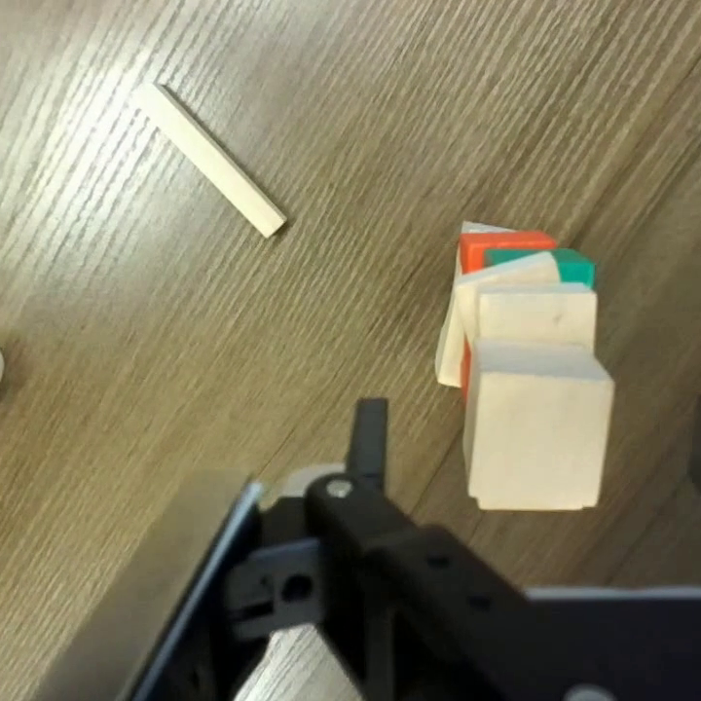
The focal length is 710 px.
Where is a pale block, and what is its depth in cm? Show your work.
Pixel: (541, 386)
Edges: (532, 509), (543, 345)
Apparent size = sqrt((543 - 532)^2 + (509 - 345)^2) = 164 px
Physical size ≈ 4.6 cm
Distance from the camera = focal length * physical size / apparent size = 710 * 4.6 / 164 = 19.9 cm
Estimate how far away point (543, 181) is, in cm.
29.0
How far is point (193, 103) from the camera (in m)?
0.28
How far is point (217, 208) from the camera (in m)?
0.29
